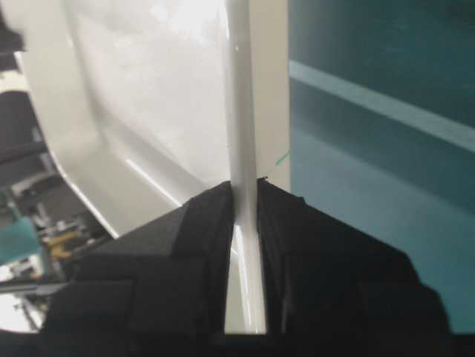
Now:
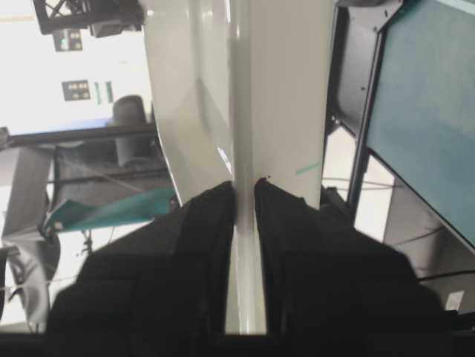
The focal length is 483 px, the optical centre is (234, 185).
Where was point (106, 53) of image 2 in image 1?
out of view
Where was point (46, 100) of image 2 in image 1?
out of view
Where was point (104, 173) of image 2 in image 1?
out of view
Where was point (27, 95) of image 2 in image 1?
out of view
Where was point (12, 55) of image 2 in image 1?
out of view
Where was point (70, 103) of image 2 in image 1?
out of view
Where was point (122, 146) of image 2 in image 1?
out of view
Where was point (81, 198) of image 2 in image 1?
out of view
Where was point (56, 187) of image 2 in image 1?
out of view
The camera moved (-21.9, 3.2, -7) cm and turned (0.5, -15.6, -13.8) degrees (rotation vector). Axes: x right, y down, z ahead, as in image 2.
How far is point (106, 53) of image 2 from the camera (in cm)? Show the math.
In image 1: out of view, so can't triangulate
Depth by eye ≈ 430.2 cm
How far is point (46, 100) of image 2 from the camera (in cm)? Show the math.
In image 1: out of view, so can't triangulate
Depth by eye ≈ 430.1 cm
